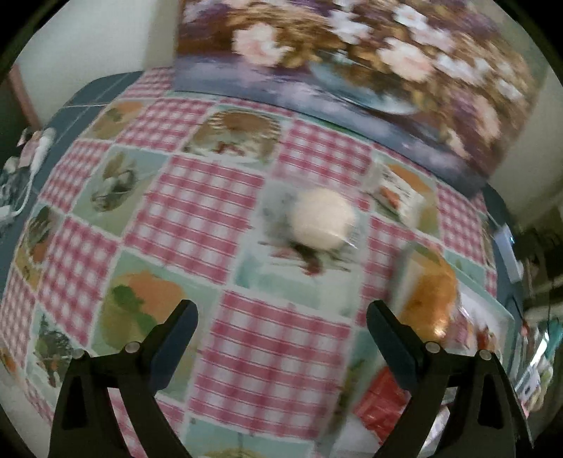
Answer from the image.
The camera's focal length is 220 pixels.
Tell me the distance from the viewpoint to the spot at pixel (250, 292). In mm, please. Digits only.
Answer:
184
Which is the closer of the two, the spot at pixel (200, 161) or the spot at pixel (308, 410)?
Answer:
spot at pixel (308, 410)
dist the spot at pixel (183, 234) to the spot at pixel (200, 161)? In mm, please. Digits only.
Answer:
93
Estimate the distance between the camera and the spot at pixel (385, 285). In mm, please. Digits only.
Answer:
203
